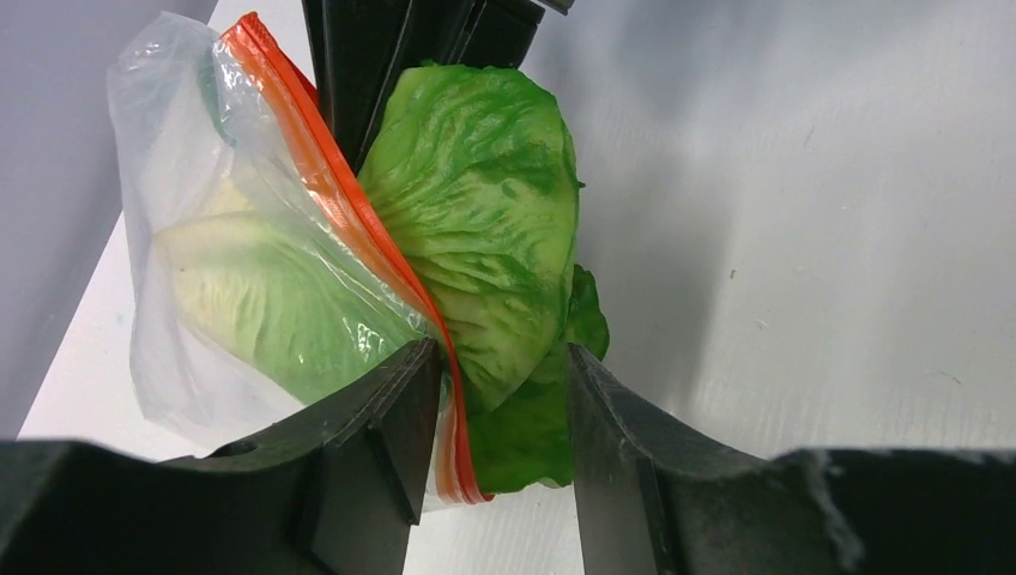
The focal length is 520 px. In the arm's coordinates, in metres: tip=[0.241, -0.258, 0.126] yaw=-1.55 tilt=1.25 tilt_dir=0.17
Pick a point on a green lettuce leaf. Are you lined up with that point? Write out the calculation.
Green lettuce leaf: pixel (467, 174)
Spot straight below the gripper: (498, 351)
Error right in the picture: about 0.001 m
Error up in the picture: about 0.045 m
Picture right, in the arm's axes = (cos(yaw), sin(yaw)) = (cos(-1.55), sin(-1.55)) = (0.021, -1.000)
Picture up, in the arm's axes = (-sin(yaw), cos(yaw)) = (1.000, 0.021)
Move = error right * picture right + error up * picture up = 0.001 * (0.021, -1.000) + 0.045 * (1.000, 0.021) = (0.045, 0.000) m
Goal = tip + move = (0.241, -0.258) + (0.045, 0.000) = (0.286, -0.258) m
Distance to move = sqrt(0.045^2 + 0.000^2) = 0.045 m
Lined up (within 0.02 m)? 0.045 >= 0.02, so no
